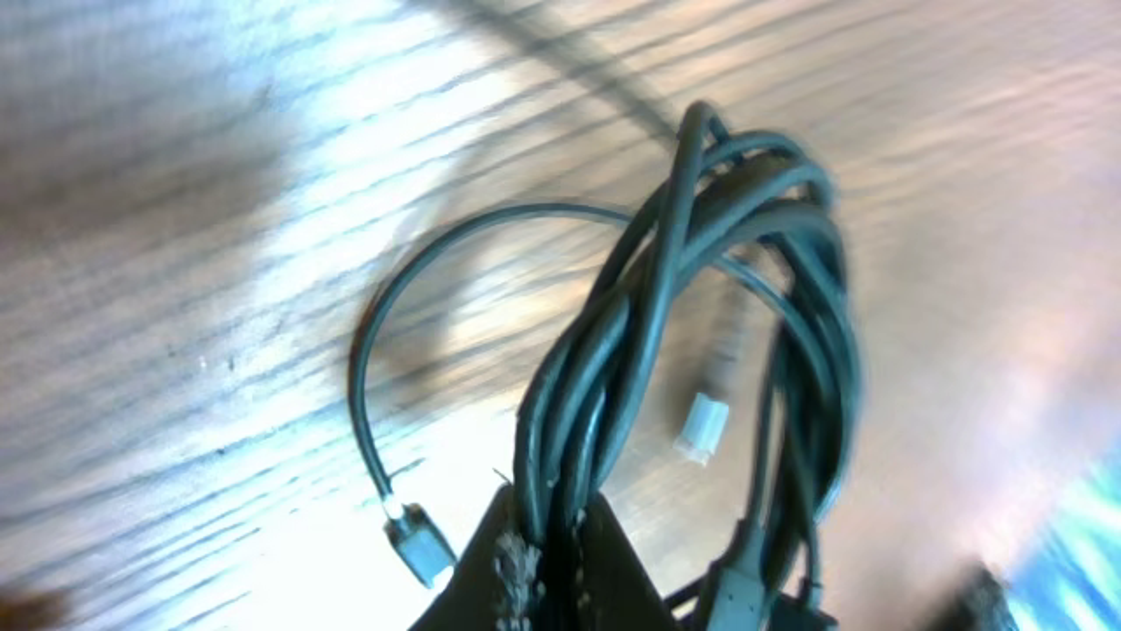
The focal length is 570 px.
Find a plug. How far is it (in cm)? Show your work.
Pixel: (417, 542)
Opposite edges: (405, 561), (441, 533)
Size in the image = sqrt((441 - 405)^2 + (561 - 533)^2) = 46 px
Real size: about 1.2 cm
Depth = focal length * real size / size in the image = 570 * 1.2 / 46 = 14.9 cm
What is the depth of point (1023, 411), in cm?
39.3
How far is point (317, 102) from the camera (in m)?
0.123
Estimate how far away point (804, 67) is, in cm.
19.6
